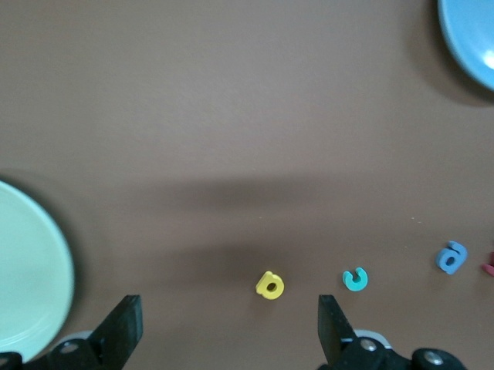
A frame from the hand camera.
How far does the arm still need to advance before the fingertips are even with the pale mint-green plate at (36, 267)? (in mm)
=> 116 millimetres
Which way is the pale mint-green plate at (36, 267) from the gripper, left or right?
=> Left
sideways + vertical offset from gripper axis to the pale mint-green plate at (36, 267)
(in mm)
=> Left 193 millimetres, down 24 millimetres
